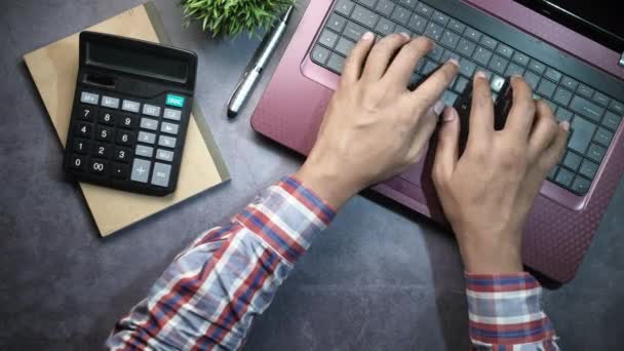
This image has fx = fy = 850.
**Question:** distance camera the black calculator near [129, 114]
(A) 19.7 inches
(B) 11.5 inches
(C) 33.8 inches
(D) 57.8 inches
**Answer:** (C) 33.8 inches

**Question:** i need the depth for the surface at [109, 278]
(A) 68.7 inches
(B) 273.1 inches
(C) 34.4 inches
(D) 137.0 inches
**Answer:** (C) 34.4 inches

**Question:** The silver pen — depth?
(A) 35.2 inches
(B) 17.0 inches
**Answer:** (A) 35.2 inches

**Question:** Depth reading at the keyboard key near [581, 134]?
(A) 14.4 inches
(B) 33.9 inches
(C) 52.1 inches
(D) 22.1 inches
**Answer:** (B) 33.9 inches

